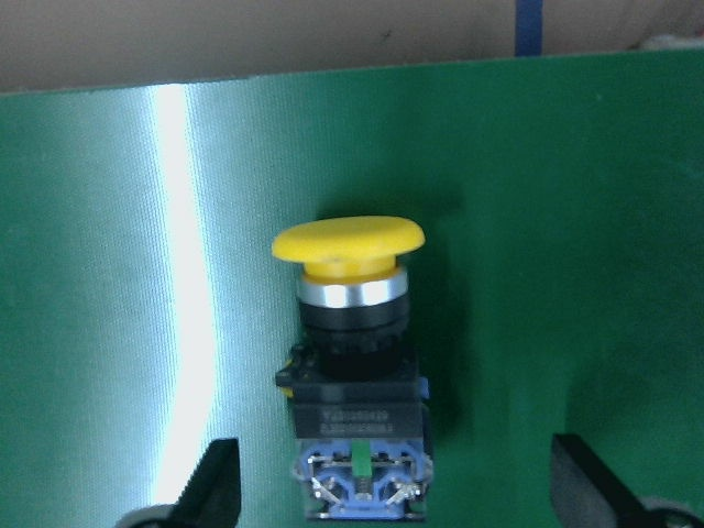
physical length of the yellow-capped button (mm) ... 38
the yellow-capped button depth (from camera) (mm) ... 123
